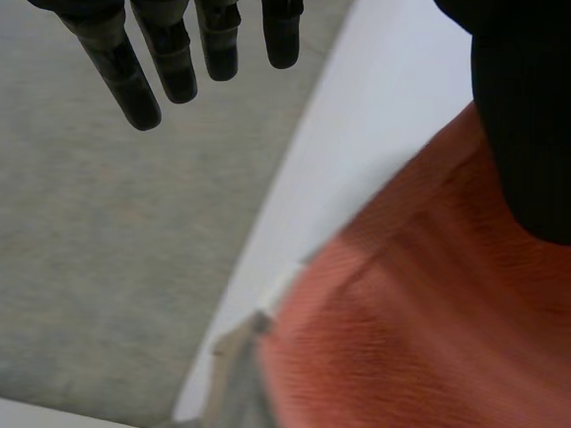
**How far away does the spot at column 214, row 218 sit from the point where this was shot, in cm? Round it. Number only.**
52

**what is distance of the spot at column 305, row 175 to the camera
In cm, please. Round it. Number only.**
42

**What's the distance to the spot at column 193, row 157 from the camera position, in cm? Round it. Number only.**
50

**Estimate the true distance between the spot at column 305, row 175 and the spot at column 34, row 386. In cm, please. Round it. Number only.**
42

